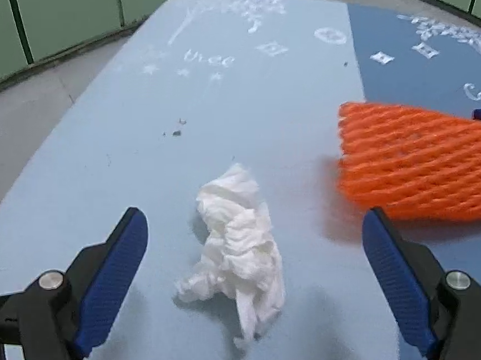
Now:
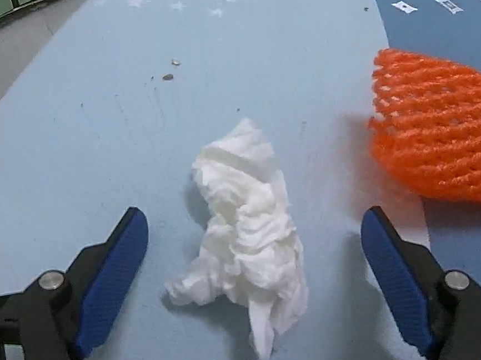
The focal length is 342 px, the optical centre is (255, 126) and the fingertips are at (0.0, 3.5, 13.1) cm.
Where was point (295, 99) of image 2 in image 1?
[279, 147]
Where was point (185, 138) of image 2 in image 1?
[190, 181]
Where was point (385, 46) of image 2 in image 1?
[354, 97]
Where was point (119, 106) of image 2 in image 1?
[137, 157]
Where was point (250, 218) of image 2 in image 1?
[235, 230]
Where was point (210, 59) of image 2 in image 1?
[209, 117]
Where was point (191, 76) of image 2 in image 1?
[193, 132]
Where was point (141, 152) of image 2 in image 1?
[155, 192]
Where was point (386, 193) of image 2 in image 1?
[351, 217]
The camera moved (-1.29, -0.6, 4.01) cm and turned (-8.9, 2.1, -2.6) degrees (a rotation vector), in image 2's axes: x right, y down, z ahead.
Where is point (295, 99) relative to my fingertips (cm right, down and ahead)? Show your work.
In image 1: (279, 147)
Lens distortion: small
Without the rotation = (279, 147) rotated by (8.9, -2.1, 2.6) degrees = (267, 95)
Shift in x = 267 − 295 = -28 px
Pixels from centre = 267 − 255 = 12 px
Depth = (focal length × move right − pixels from centre × move ahead) ÷ shift = (342 × (-1.29) − 12 × 4.01) ÷ (-28) = (-441.18 − 48.12) ÷ (-28) = -489.3 ÷ (-28) = 17.5 cm
Right of the camera = (x − centre x) × depth ÷ focal length = (295 − 255) × 17.5 ÷ 342 = 2.0 cm
Down from the camera = (y − centre y) × depth ÷ focal length = (99 − 126) × 17.5 ÷ 342 = -1.4 cm
Offset = (right, down, depth) − fingertips = (2.0, -1.4, 17.5) − (0.0, 3.5, 13.1) = (2.0, -4.9, 4.4) cm
Between the fingers? no
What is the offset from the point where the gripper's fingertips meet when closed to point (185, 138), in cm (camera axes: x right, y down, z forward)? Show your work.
In image 1: (190, 181)
Lens distortion: small
Without the rotation = (190, 181) rotated by (8.9, -2.1, 2.6) degrees = (177, 124)
Shift in y = 124 − 138 = -14 px
Pixels from centre = 124 − 126 = -2 px
Depth = (focal length × move down − pixels from centre × move ahead) ÷ shift = (342 × (-0.6) − (-2) × 4.01) ÷ (-14) = (-205.2 − (-8.02)) ÷ (-14) = -197.18 ÷ (-14) = 14.1 cm
Right of the camera = (x − centre x) × depth ÷ focal length = (185 − 255) × 14.1 ÷ 342 = -2.9 cm
Down from the camera = (y − centre y) × depth ÷ focal length = (138 − 126) × 14.1 ÷ 342 = 0.5 cm
Offset = (right, down, depth) − fingertips = (-2.9, 0.5, 14.1) − (0.0, 3.5, 13.1) = (-2.9, -3.0, 1.0) cm
Between the fingers? no
